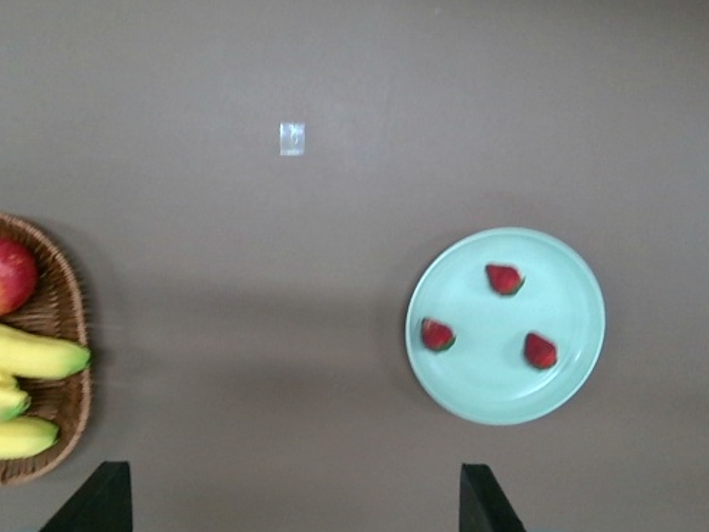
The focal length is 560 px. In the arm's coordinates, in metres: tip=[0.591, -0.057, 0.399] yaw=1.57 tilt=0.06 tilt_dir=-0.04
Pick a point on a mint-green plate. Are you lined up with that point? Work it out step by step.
Mint-green plate: pixel (482, 380)
Going straight down, the gripper lands at: (323, 267)
Error right in the image ≈ 0.160 m
Error up in the image ≈ -0.119 m
Image right, in the arm's axes = (cos(yaw), sin(yaw)) = (cos(1.57), sin(1.57)) = (0.001, 1.000)
Image up, in the arm's axes = (-sin(yaw), cos(yaw)) = (-1.000, 0.001)
Move = error right × image right + error up × image up = 0.160 × (0.001, 1.000) + (-0.119) × (-1.000, 0.001) = (0.119, 0.160) m
Goal = tip + move = (0.591, -0.057) + (0.119, 0.160) = (0.710, 0.103) m
Distance to move = √(0.119² + 0.160²) = 0.199 m
Lined up (within 0.02 m)? 0.199 ≥ 0.02, so no
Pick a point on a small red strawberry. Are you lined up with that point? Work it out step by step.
Small red strawberry: pixel (505, 279)
Going straight down, the gripper lands at: (323, 267)
Error right in the image ≈ 0.175 m
Error up in the image ≈ -0.011 m
Image right, in the arm's axes = (cos(yaw), sin(yaw)) = (cos(1.57), sin(1.57)) = (0.001, 1.000)
Image up, in the arm's axes = (-sin(yaw), cos(yaw)) = (-1.000, 0.001)
Move = error right × image right + error up × image up = 0.175 × (0.001, 1.000) + (-0.011) × (-1.000, 0.001) = (0.011, 0.175) m
Goal = tip + move = (0.591, -0.057) + (0.011, 0.175) = (0.602, 0.118) m
Distance to move = √(0.011² + 0.175²) = 0.175 m
Lined up (within 0.02 m)? 0.175 ≥ 0.02, so no
